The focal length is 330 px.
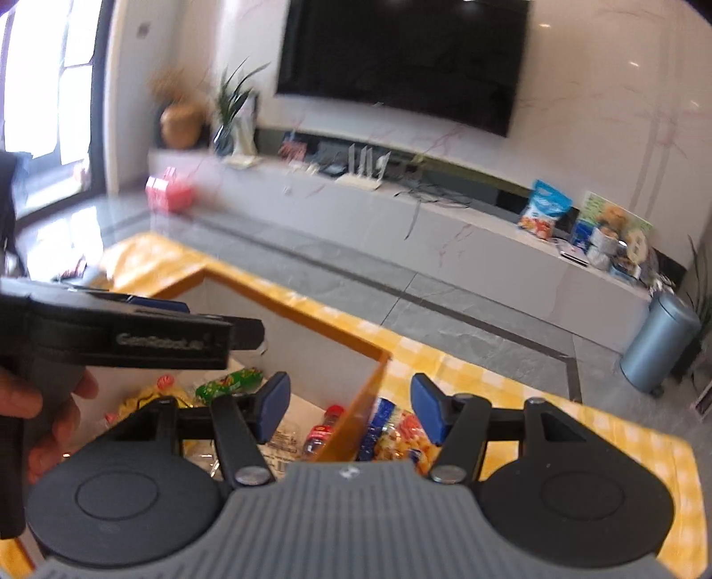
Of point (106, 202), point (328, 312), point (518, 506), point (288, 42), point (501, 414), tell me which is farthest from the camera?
point (106, 202)

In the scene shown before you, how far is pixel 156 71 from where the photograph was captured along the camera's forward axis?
1.585 metres

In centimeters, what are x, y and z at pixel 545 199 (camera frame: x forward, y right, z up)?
(122.2, 83.4, 43.4)

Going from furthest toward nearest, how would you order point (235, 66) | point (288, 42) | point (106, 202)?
point (106, 202), point (235, 66), point (288, 42)

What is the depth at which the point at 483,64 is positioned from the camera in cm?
101.0

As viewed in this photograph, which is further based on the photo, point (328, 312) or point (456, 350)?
point (456, 350)

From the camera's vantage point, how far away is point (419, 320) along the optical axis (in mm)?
1149

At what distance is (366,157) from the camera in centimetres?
147.0

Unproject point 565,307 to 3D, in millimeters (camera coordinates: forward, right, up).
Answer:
(1194, 892, -31)

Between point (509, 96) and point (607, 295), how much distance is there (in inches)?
35.23

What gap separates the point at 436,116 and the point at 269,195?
88.4cm

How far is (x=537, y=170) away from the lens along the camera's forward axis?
1.210m

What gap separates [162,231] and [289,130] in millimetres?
863

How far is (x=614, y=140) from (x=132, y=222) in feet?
7.990

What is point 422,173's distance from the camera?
1.455 m

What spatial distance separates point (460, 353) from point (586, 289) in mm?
650

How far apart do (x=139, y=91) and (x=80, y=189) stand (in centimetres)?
81.9

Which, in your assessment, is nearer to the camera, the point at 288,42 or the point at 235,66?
the point at 288,42

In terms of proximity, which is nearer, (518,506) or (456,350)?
(518,506)

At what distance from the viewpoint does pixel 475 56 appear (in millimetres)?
1004

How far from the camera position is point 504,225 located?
51.30 inches

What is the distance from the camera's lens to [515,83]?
0.993m

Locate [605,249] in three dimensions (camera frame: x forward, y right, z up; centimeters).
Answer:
(109.9, 106.6, 21.3)
